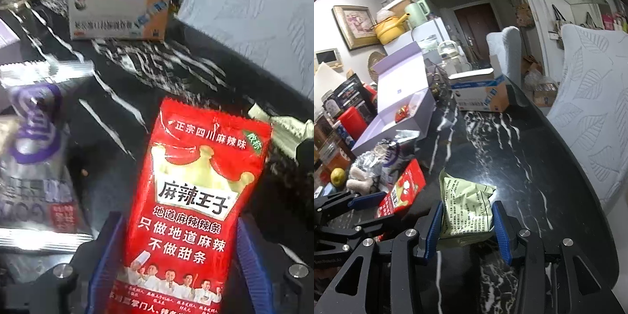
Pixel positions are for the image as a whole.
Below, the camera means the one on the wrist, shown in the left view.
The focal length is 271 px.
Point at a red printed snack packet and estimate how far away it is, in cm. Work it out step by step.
Location: (196, 225)
Endpoints: (128, 221), (232, 253)
Size in the image = √((232 - 128)² + (253 - 221)²) = 109 px
True size ≈ 4.9 cm
Distance = focal length · true size / size in the image = 271 · 4.9 / 109 = 12.2 cm
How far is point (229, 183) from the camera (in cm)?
12.2
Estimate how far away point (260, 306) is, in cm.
7.4
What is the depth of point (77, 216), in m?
0.140
